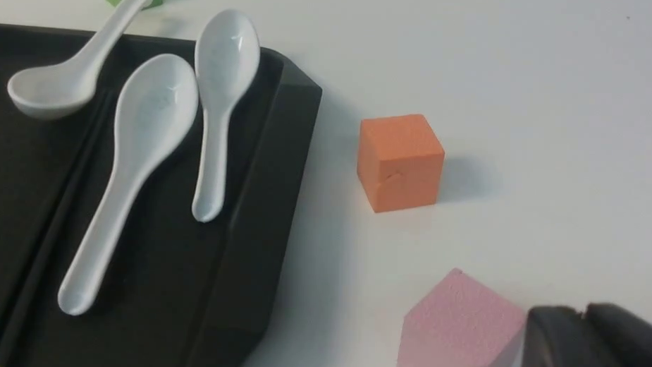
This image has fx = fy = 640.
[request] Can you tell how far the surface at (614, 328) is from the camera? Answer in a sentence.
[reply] The surface at (614, 328) has a depth from the camera of 4.3 inches.
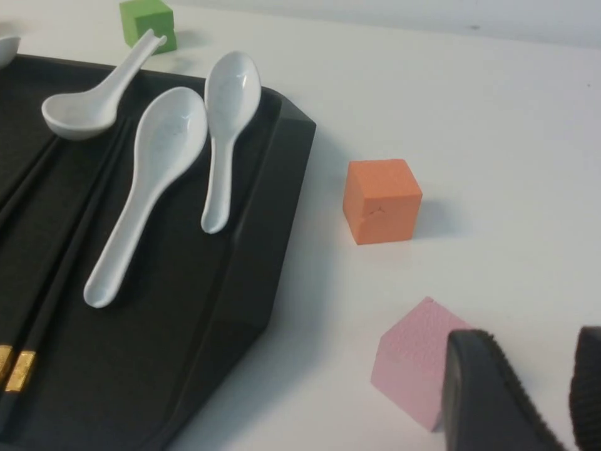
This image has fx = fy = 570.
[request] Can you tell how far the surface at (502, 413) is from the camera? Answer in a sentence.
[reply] The surface at (502, 413) has a depth from the camera of 3.6 inches.
